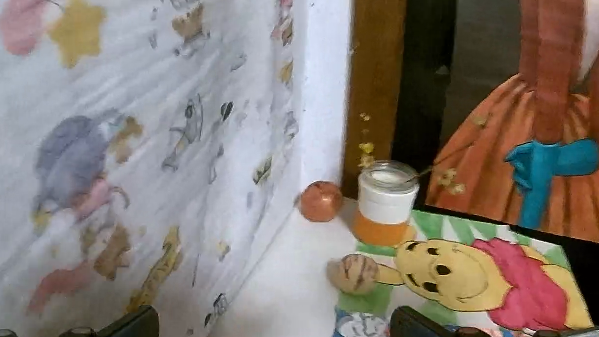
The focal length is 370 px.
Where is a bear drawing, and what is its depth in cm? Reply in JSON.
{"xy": [461, 278], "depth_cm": 45.2}
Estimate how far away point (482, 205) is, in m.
0.749
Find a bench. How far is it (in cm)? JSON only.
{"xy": [285, 273], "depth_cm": 46.5}
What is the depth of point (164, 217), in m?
0.211
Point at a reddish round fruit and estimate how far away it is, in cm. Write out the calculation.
Pixel: (321, 200)
Edges: (298, 201), (343, 201)
Span in the image = 343 - 298 = 45 px
Actual span: about 7.0 cm
Depth = focal length * actual span / span in the image = 370 * 7.0 / 45 = 57.6 cm
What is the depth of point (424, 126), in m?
0.713
